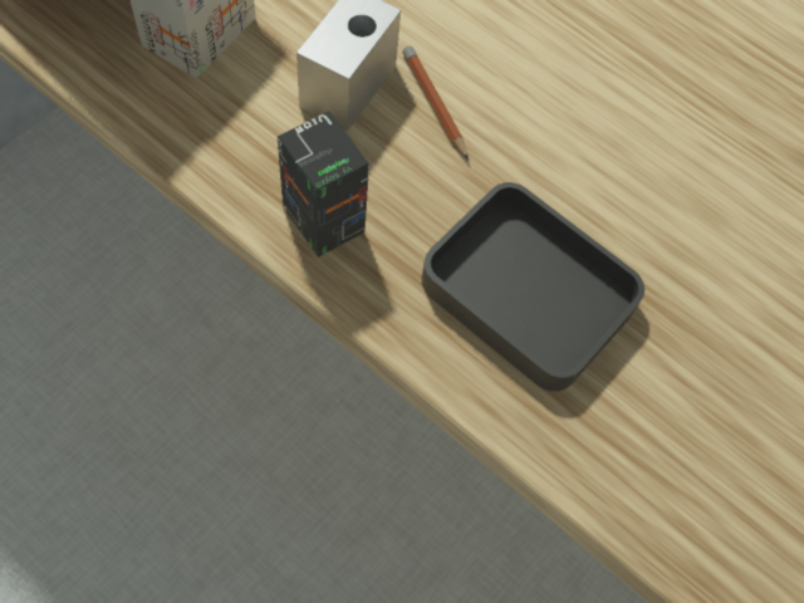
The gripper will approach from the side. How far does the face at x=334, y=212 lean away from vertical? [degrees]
0
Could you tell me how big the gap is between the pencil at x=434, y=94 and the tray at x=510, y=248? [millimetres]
41
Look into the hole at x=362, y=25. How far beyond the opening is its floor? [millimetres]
19
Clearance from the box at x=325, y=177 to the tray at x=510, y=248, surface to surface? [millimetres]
54
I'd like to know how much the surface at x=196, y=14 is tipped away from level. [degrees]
90
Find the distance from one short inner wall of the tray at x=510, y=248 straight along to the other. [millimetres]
130
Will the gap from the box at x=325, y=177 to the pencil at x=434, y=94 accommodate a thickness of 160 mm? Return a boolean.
false
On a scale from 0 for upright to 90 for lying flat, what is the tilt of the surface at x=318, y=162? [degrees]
90
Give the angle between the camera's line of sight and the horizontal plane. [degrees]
64
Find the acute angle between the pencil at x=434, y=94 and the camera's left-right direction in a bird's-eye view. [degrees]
66
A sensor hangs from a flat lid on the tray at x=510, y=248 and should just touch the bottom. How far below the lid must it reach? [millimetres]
23
